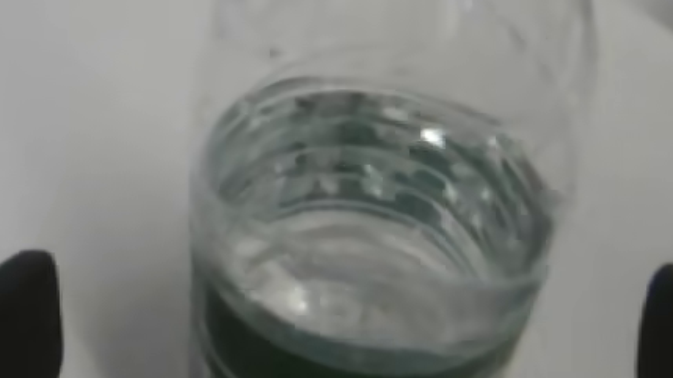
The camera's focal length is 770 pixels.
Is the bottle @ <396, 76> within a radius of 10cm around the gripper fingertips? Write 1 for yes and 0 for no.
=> 0
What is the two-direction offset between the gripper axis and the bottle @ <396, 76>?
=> 1.7cm to the right, 3.2cm down
